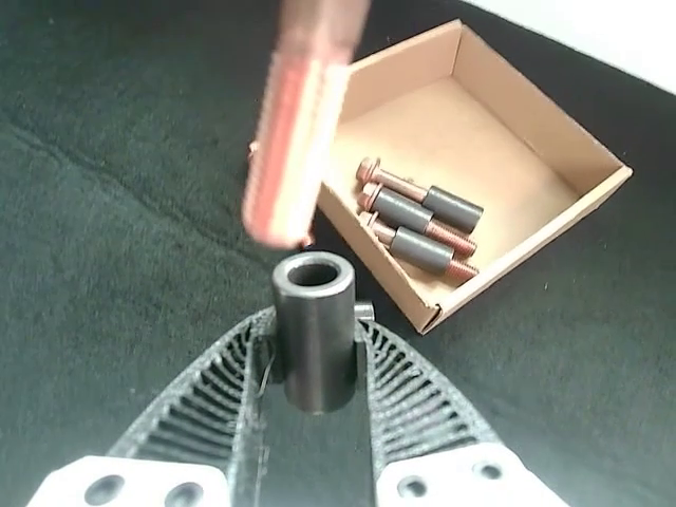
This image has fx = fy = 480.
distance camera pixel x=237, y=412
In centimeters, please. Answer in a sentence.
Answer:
The range from the camera to pixel x=237, y=412 is 9.5 centimeters.
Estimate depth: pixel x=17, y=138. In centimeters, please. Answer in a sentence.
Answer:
Pixel x=17, y=138 has a depth from the camera of 34.5 centimeters.
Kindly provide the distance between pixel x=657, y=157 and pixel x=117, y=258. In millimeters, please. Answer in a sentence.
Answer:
The Euclidean distance from pixel x=657, y=157 to pixel x=117, y=258 measures 405 millimeters.
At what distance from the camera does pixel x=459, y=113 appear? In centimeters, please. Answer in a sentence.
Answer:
From the viewpoint of this photo, pixel x=459, y=113 is 37.5 centimeters away.
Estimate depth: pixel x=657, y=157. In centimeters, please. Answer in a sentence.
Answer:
The camera is separated from pixel x=657, y=157 by 37.8 centimeters.
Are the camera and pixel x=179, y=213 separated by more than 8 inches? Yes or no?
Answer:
Yes.
